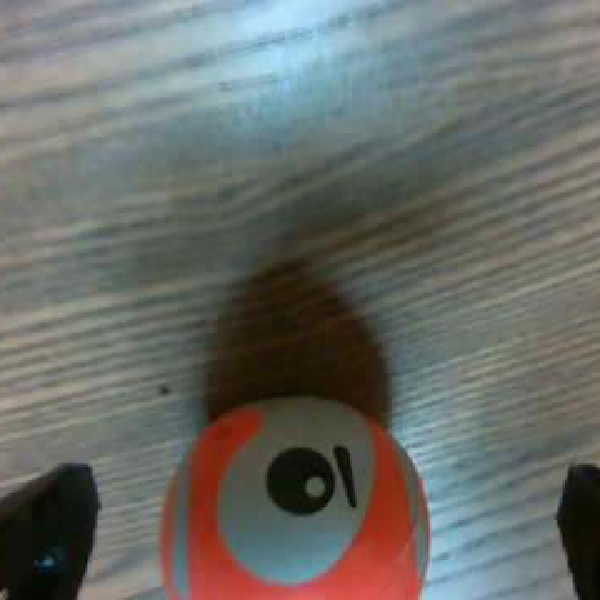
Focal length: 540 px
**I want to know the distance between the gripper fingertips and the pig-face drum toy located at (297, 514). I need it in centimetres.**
0.5 cm

